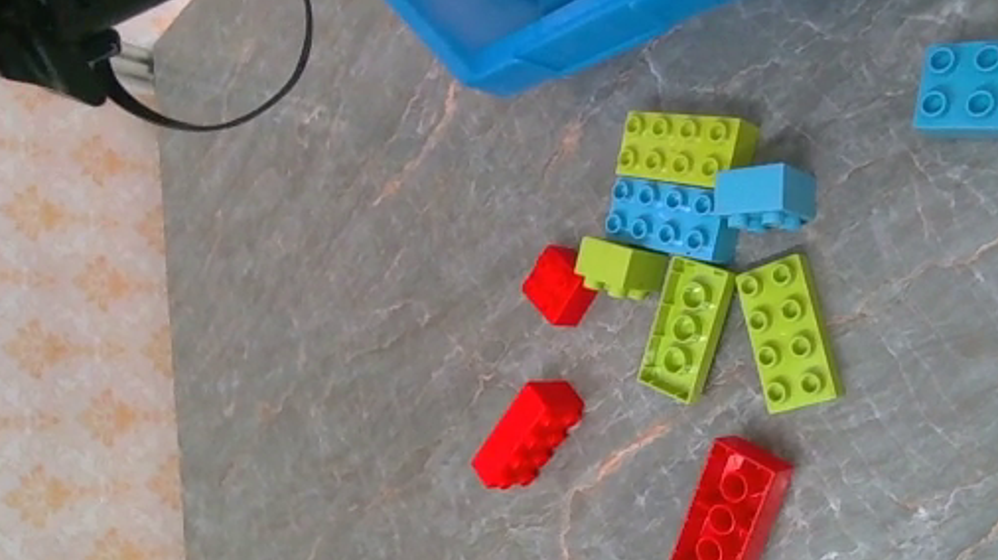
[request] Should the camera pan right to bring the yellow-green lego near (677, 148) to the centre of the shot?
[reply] yes
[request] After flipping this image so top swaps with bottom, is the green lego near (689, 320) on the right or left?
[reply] right
